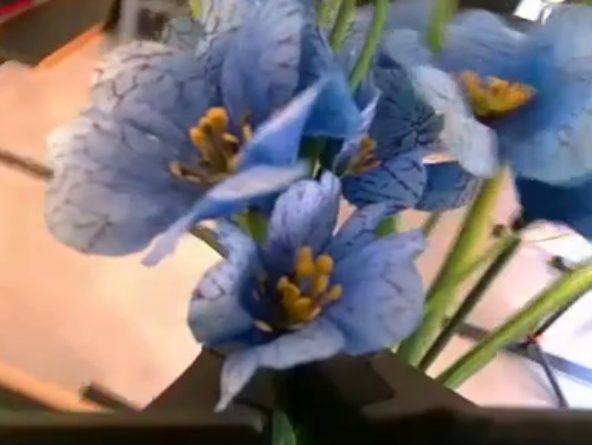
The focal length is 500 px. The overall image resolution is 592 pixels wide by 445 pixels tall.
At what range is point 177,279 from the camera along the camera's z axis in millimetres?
1679

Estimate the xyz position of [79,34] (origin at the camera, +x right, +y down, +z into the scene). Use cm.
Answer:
(-128.2, -111.4, 281.7)

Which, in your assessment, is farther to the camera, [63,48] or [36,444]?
[63,48]

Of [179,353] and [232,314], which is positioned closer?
[232,314]

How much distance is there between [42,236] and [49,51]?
1.434 m

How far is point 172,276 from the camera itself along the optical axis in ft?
5.509

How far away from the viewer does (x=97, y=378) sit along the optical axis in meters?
1.305

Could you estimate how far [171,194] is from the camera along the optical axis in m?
0.089

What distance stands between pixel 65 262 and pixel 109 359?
0.408 meters

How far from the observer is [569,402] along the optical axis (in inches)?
73.56

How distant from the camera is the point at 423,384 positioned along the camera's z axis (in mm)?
68

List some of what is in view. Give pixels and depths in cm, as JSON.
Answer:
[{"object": "blossoms", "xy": [309, 337], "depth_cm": 8.1}]

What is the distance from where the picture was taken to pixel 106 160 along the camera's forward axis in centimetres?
8.8

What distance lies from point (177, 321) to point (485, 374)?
3.550ft

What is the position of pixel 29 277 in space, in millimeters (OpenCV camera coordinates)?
(-841, 175, 1473)

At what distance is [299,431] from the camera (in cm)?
8.8

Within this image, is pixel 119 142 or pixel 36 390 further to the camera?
pixel 36 390

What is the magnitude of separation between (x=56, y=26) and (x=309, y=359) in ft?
10.803
